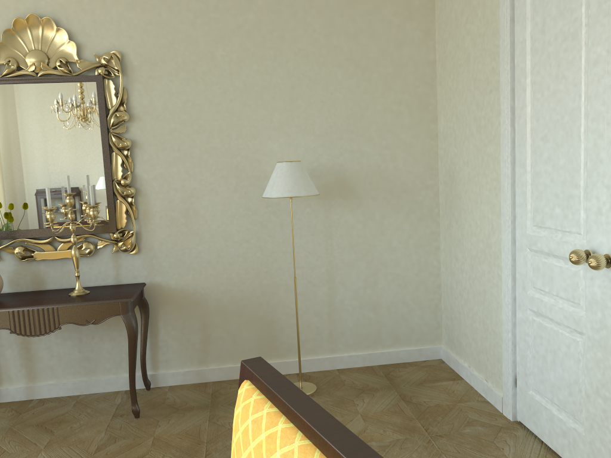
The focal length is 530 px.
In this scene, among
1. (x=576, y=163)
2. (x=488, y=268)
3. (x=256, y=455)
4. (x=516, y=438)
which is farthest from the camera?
(x=488, y=268)

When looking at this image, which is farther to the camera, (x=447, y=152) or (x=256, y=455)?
(x=447, y=152)

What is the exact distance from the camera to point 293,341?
390cm

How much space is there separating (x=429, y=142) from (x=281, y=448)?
3.31 metres

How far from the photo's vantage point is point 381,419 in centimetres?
313

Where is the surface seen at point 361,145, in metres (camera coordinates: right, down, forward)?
(0.40, -0.60, 3.82)

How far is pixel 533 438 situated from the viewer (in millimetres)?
2842

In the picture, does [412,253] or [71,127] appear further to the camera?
[412,253]

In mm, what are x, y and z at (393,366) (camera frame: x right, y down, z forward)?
(657, 1026, 3949)

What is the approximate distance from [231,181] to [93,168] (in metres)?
0.92

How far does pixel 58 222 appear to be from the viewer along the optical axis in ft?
11.6

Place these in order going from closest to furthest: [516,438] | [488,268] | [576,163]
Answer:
[576,163]
[516,438]
[488,268]

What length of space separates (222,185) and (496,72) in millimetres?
1904

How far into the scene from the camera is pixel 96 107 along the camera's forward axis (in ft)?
11.5

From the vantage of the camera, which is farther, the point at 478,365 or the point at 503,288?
the point at 478,365

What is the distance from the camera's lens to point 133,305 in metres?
3.26

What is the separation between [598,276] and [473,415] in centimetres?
128

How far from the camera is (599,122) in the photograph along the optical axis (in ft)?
7.18

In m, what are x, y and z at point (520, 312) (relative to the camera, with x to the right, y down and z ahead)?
(1.18, 0.46, 2.91)

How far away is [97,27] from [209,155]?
110cm

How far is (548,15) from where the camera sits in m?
2.50

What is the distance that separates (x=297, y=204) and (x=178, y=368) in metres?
1.46

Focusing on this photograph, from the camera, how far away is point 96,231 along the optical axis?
3.58 metres
